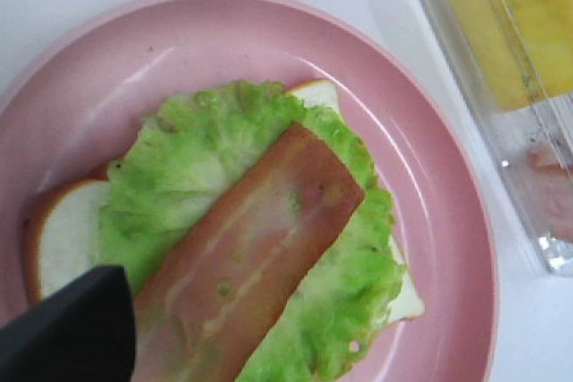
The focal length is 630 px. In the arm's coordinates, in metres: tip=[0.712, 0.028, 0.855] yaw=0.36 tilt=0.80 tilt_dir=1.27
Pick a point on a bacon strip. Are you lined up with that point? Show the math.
Bacon strip: pixel (239, 277)
Going straight down, the gripper lands at: (183, 298)
Offset right in the image: about 0.019 m
Offset up in the image: about 0.007 m
Image right, in the arm's axes = (cos(yaw), sin(yaw)) = (cos(0.36), sin(0.36)) = (0.936, 0.352)
Image up, in the arm's axes = (-sin(yaw), cos(yaw)) = (-0.352, 0.936)
Move = offset right * image right + offset up * image up = 0.019 * (0.936, 0.352) + 0.007 * (-0.352, 0.936) = (0.015, 0.013) m
Target = tip + move = (0.712, 0.028) + (0.015, 0.013) = (0.727, 0.041) m
Length of the move = sqrt(0.015^2 + 0.013^2) = 0.01985 m
Lined up (within 0.02 m)? 0.01985 < 0.02, so yes
